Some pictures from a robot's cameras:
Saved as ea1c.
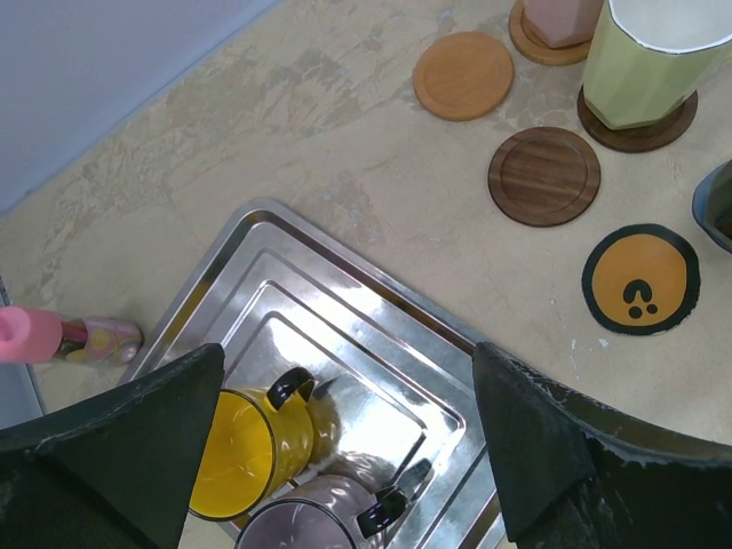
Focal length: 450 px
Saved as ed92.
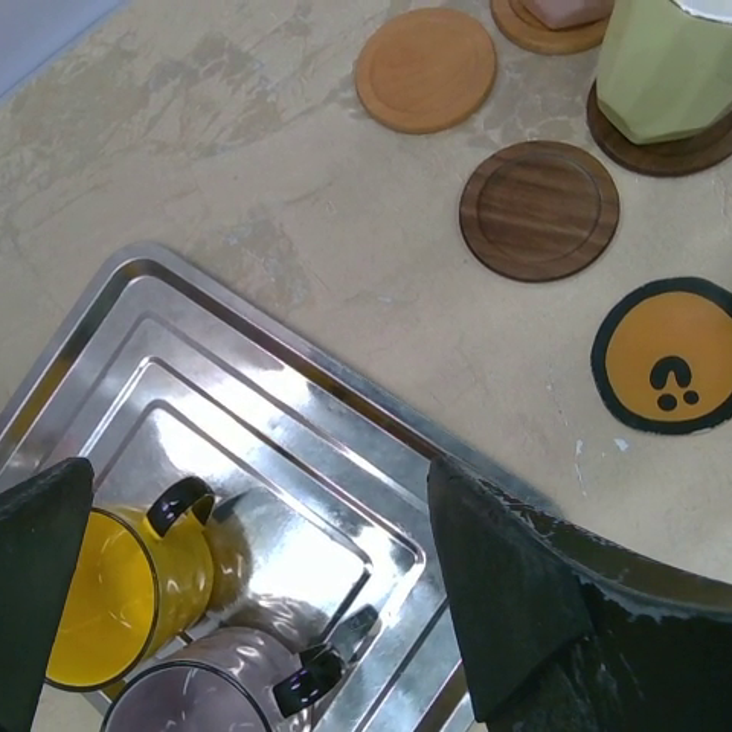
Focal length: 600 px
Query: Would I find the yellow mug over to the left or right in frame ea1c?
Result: Left
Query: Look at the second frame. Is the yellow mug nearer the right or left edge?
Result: Left
